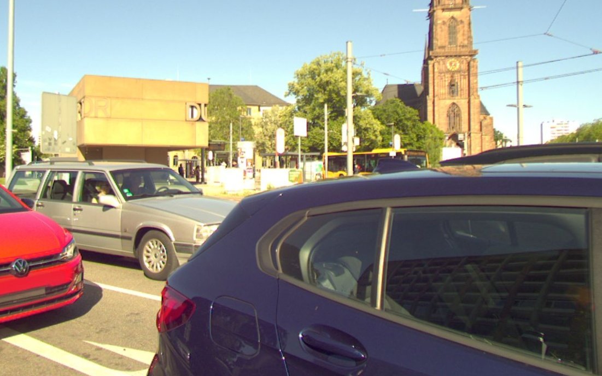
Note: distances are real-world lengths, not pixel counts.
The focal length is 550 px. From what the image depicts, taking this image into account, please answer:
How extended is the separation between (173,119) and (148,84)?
2.95 m

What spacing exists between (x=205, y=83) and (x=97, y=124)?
338 inches

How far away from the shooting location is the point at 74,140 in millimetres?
14565

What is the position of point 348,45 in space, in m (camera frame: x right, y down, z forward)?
(2.16, -6.54, 25.68)

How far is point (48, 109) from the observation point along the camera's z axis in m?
13.8

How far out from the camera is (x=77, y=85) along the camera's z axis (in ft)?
127

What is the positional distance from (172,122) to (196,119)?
185cm

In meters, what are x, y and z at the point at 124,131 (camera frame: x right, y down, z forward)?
(-12.37, -3.88, 36.96)

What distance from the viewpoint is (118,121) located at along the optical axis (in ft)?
120

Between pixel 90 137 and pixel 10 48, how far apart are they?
70.9 ft

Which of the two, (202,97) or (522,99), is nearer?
(522,99)

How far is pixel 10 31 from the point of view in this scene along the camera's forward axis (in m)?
15.0

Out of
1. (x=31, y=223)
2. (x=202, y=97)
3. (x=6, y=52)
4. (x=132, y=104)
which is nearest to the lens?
(x=31, y=223)

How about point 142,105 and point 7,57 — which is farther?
point 142,105

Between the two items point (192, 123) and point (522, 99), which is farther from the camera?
point (192, 123)

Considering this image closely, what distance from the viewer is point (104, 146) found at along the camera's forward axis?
36203mm

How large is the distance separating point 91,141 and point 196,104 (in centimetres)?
818

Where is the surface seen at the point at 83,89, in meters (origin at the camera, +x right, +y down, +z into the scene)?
(-15.14, -6.67, 36.01)

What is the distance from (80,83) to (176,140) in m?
7.97

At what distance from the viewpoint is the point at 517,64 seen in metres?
31.6

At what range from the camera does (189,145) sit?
3937 cm

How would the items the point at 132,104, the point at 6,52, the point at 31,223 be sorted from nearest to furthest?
the point at 31,223, the point at 6,52, the point at 132,104

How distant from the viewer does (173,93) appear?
127 feet
